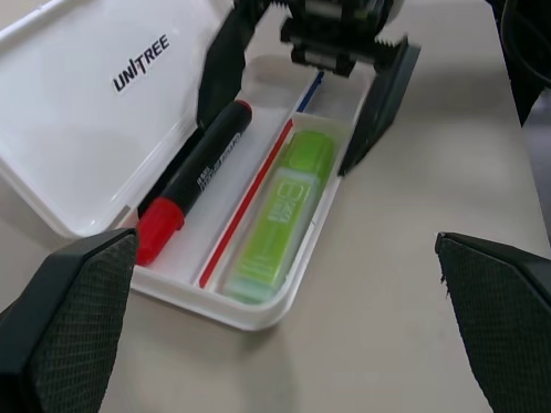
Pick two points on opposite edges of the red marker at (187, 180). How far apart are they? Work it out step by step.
Actual size: about 1.6 cm
Endpoints: (176, 172), (202, 191)
Size in the image = sqrt((202 - 176)^2 + (191 - 172)^2) = 32 px
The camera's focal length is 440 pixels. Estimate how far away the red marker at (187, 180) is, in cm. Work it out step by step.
Distance from the camera = focal length * actual size / size in the image = 440 * 1.6 / 32 = 22.0 cm
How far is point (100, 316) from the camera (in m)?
0.080
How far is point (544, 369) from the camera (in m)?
0.066
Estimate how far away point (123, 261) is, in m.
0.093
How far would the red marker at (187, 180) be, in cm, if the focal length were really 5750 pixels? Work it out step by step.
Distance from the camera = focal length * actual size / size in the image = 5750 * 1.6 / 32 = 287.5 cm
